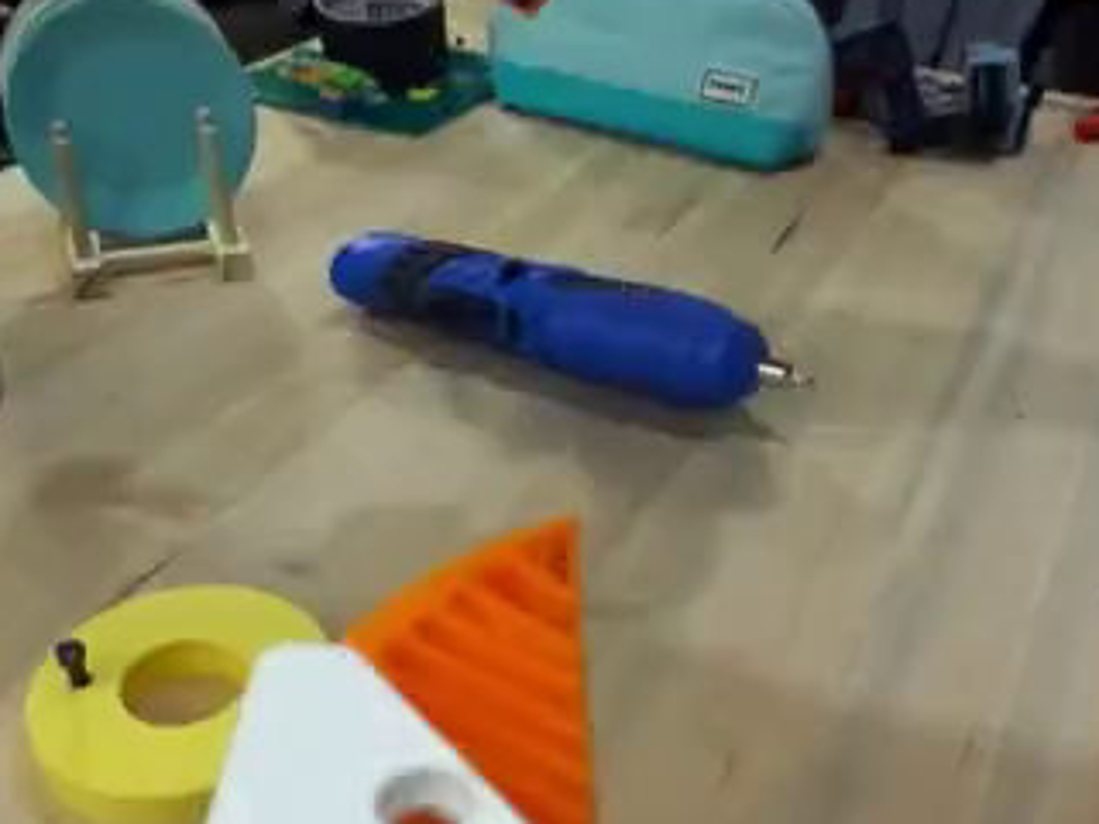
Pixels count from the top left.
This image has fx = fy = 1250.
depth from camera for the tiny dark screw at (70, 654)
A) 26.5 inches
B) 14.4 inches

B

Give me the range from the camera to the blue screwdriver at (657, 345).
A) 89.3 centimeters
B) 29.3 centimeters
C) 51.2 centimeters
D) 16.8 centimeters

C

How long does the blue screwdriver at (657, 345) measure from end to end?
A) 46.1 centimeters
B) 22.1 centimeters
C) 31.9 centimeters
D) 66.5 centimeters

B

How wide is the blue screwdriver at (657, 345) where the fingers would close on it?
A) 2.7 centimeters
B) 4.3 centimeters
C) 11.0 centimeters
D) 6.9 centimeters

B

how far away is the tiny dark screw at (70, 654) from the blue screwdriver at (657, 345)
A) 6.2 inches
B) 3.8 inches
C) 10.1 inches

C

